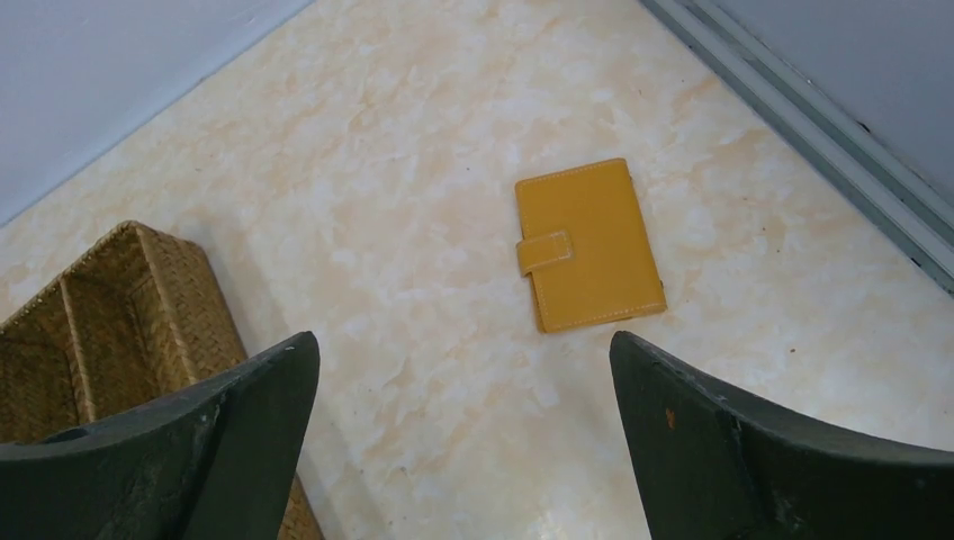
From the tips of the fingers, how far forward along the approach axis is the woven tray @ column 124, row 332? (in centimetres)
Estimated 14.0 cm.
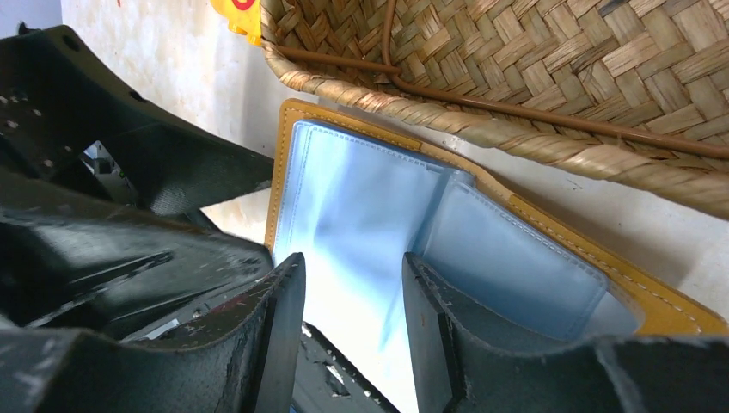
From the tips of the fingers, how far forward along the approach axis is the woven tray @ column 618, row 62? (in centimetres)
Estimated 1.3 cm.
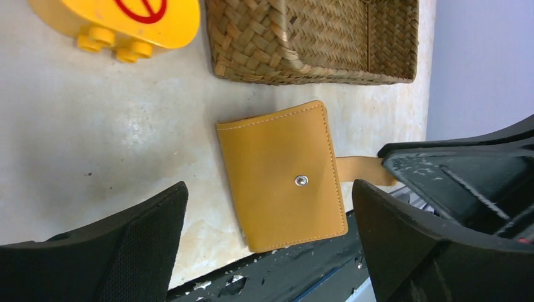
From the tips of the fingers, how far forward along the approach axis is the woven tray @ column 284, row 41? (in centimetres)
Estimated 5.1 cm.
